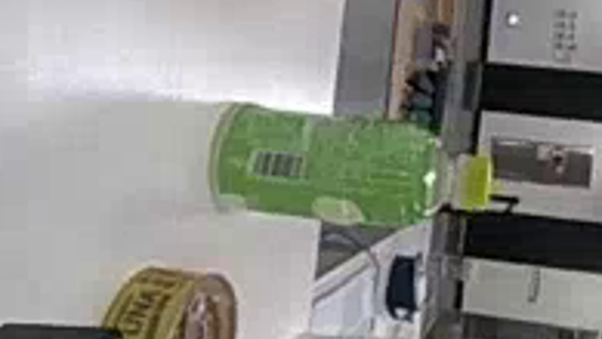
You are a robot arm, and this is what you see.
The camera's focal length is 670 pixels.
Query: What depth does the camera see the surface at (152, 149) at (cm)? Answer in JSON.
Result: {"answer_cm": 32.4}
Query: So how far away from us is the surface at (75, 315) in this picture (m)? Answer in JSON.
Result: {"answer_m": 0.289}
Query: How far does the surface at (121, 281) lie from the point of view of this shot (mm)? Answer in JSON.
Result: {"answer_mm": 316}
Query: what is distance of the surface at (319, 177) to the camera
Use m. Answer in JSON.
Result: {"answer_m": 0.365}
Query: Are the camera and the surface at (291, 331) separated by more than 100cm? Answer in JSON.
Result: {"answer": false}
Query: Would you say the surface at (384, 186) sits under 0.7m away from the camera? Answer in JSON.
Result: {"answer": true}
